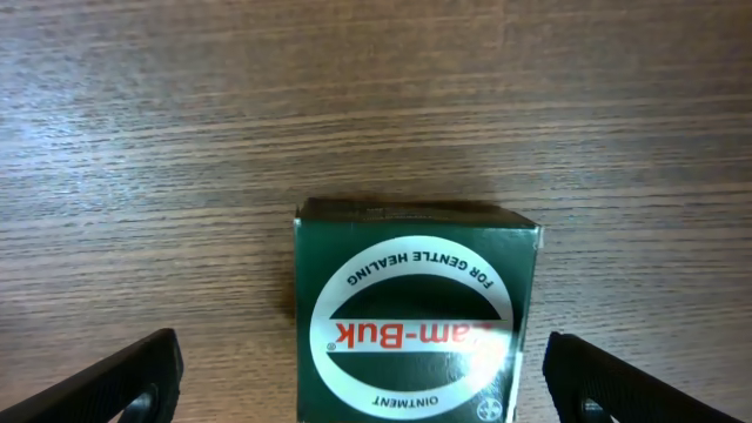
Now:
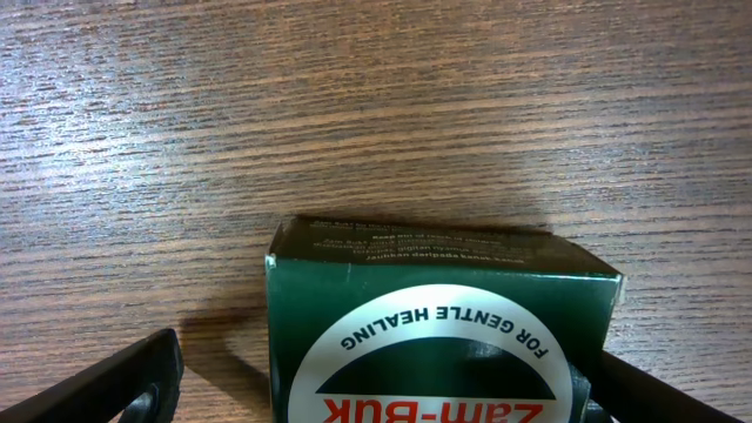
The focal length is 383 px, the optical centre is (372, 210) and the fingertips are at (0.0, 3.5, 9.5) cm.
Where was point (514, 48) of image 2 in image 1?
[455, 71]
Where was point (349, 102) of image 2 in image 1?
[336, 106]
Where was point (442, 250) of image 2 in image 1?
[416, 214]
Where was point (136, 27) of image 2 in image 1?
[180, 48]
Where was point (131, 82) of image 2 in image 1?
[174, 88]
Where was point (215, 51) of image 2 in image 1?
[239, 67]
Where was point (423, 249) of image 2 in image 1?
[402, 214]
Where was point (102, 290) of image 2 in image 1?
[139, 248]
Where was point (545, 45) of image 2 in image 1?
[478, 69]
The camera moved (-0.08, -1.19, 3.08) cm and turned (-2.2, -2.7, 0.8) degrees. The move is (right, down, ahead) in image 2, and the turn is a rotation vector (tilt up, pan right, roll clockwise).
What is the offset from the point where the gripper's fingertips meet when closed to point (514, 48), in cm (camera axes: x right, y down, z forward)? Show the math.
Match in image 1: (455, 71)
Lens distortion: small
Corrected for the turn = (455, 71) rotated by (2.2, 2.7, -0.8) degrees = (473, 51)
Shift in x = 473 − 514 = -41 px
Pixels from centre = 473 − 372 = 101 px
Depth = (focal length × move right − pixels from centre × move ahead) ÷ shift = (383 × (-0.08) − 101 × 3.08) ÷ (-41) = (-30.64 − 311.08) ÷ (-41) = -341.72 ÷ (-41) = 8.3 cm
Right of the camera = (x − centre x) × depth ÷ focal length = (514 − 372) × 8.3 ÷ 383 = 3.1 cm
Down from the camera = (y − centre y) × depth ÷ focal length = (48 − 210) × 8.3 ÷ 383 = -3.5 cm
Offset = (right, down, depth) − fingertips = (3.1, -3.5, 8.3) − (0.0, 3.5, 9.5) = (3.1, -7.0, -1.2) cm
Would closing now pinch that exact spot? no
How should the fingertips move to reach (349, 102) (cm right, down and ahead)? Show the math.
Match in image 1: (336, 106)
Lens distortion: small
Corrected for the turn = (336, 106) rotated by (2.2, 2.7, -0.8) degrees = (352, 91)
Shift in y = 91 − 102 = -11 px
Pixels from centre = 91 − 210 = -119 px
Depth = (focal length × move down − pixels from centre × move ahead) ÷ shift = (383 × (-1.19) − (-119) × 3.08) ÷ (-11) = (-455.77 − (-366.52)) ÷ (-11) = -89.25 ÷ (-11) = 8.1 cm
Right of the camera = (x − centre x) × depth ÷ focal length = (349 − 372) × 8.1 ÷ 383 = -0.5 cm
Down from the camera = (y − centre y) × depth ÷ focal length = (102 − 210) × 8.1 ÷ 383 = -2.3 cm
Offset = (right, down, depth) − fingertips = (-0.5, -2.3, 8.1) − (0.0, 3.5, 9.5) = (-0.5, -5.8, -1.4) cm
Would closing now pinch that exact spot? no
